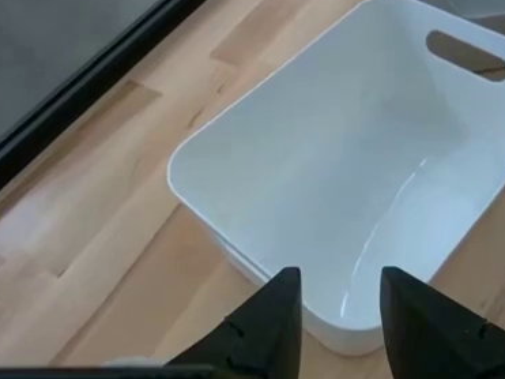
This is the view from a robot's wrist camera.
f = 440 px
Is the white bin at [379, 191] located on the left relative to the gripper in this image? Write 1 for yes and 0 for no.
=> 0
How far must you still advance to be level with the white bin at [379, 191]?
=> Still 191 millimeters.
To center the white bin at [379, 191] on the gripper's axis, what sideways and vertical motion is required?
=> The gripper should go 43 millimeters to the right and 37 millimeters down.
